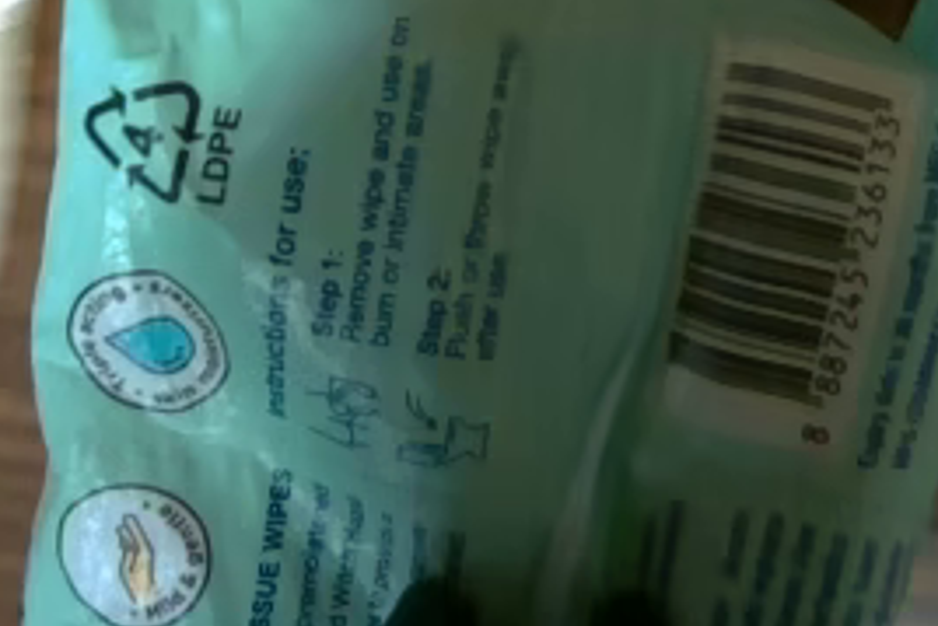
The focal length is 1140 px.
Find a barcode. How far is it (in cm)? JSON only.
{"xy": [806, 131], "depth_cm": 8.6}
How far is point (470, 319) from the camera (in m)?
0.090
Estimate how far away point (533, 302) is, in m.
0.090
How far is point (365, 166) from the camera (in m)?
0.089
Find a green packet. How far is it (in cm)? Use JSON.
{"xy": [533, 222], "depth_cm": 8.9}
